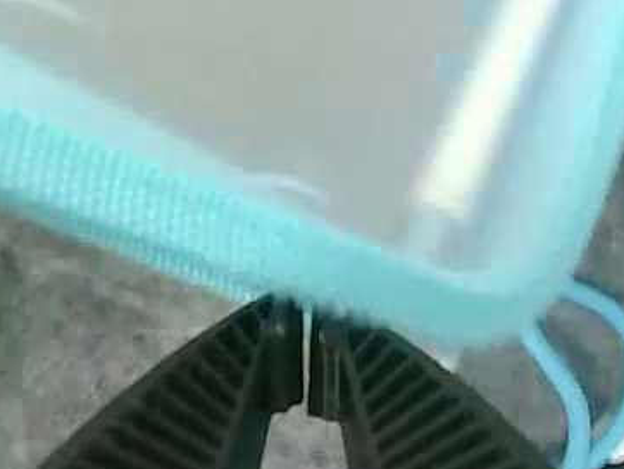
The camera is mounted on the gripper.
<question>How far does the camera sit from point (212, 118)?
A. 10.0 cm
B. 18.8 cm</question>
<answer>B.</answer>
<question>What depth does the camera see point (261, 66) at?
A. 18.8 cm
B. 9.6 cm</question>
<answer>A.</answer>
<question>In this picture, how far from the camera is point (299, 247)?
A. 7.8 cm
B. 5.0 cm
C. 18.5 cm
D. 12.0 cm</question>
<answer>D.</answer>
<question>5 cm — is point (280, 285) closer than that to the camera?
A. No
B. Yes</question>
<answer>A.</answer>
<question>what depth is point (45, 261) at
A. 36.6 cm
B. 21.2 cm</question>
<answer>B.</answer>
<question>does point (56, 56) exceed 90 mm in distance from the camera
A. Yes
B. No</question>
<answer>A.</answer>
